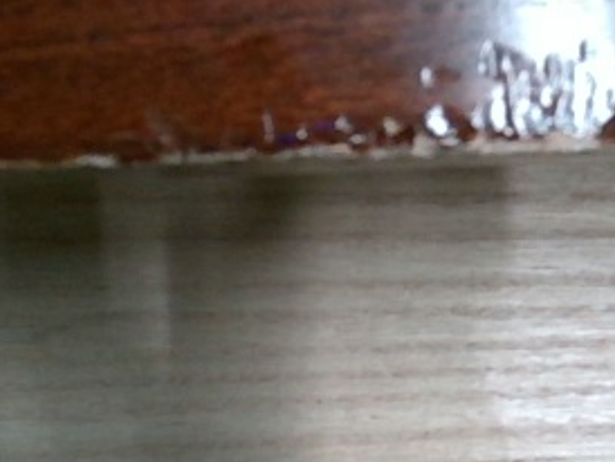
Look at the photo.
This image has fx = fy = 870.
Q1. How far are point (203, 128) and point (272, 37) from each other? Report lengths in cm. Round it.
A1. 1 cm

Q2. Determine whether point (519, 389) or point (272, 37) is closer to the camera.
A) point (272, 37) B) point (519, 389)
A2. A

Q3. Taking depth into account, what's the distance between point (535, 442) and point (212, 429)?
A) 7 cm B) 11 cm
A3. A

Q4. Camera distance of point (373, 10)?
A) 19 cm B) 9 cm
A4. B

